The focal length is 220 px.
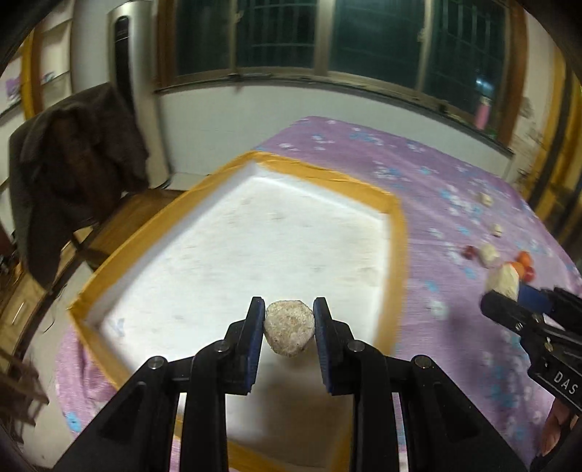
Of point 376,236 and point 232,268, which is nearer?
point 232,268

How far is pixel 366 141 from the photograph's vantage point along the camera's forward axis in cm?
47.9

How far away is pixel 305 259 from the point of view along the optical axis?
0.220m

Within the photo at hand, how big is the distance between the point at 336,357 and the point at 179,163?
207.1cm

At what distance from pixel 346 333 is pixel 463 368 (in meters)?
0.167

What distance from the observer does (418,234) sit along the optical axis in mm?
267

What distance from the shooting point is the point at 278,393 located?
13.1 centimetres

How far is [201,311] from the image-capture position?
0.168m

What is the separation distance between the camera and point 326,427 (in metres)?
0.113

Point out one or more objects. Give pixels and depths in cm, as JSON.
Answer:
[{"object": "white tray", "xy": [233, 232], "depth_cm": 23.4}]

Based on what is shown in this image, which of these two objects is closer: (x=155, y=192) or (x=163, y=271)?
(x=163, y=271)

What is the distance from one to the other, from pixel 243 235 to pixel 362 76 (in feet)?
4.410

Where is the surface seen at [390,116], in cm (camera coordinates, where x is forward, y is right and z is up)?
(102.9, 57.5, 73.2)

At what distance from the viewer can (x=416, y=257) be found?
23.6cm

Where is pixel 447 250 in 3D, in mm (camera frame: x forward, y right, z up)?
(248, 214, -6)

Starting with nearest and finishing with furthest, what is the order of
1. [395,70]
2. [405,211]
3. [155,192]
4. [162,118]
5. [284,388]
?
[284,388], [405,211], [155,192], [395,70], [162,118]

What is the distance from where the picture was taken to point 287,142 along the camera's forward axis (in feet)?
1.467

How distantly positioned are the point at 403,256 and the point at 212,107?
161.2 centimetres
